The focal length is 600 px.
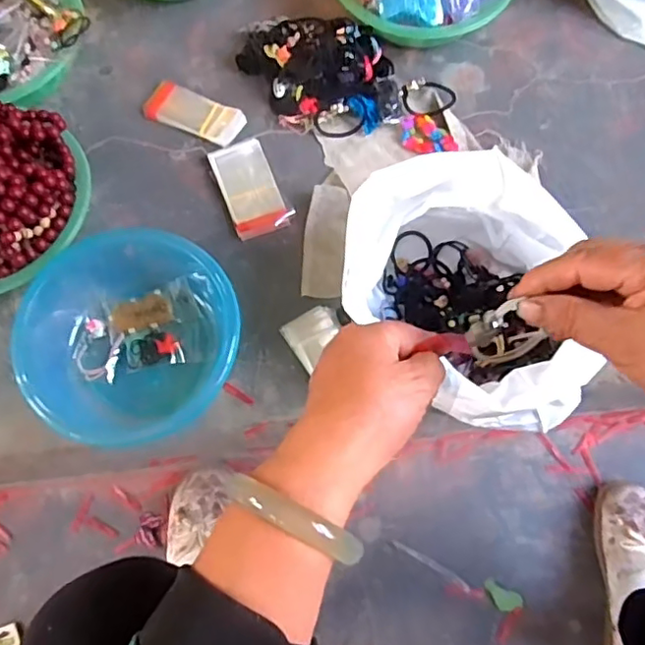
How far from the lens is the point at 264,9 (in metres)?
0.843

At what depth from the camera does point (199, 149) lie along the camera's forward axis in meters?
0.754

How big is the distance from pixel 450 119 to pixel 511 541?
0.546 meters

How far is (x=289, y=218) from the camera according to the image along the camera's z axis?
28.38 inches

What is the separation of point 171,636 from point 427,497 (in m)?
0.568

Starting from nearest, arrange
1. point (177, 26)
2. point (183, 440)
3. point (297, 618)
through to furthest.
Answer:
point (297, 618) → point (183, 440) → point (177, 26)

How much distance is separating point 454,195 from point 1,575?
733 millimetres

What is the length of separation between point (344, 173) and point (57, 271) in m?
0.360

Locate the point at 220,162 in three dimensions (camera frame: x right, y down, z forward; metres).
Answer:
(-0.125, -0.196, 0.734)

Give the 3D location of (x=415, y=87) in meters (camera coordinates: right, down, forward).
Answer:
(0.118, -0.298, 0.761)

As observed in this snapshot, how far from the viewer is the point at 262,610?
0.263 m

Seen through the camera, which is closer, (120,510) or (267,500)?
(267,500)

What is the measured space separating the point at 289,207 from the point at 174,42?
0.318 metres

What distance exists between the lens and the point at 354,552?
0.295 metres

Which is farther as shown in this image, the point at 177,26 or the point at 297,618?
the point at 177,26

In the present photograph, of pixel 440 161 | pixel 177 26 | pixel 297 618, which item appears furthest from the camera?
pixel 177 26

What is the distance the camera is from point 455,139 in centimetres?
74.6

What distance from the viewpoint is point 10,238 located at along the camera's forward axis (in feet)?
2.028

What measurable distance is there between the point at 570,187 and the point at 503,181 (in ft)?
0.702

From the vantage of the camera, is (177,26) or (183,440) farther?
(177,26)

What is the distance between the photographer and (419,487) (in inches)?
31.10

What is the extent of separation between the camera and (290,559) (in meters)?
0.271

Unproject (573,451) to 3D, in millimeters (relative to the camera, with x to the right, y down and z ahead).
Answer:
(338, 174, 804)
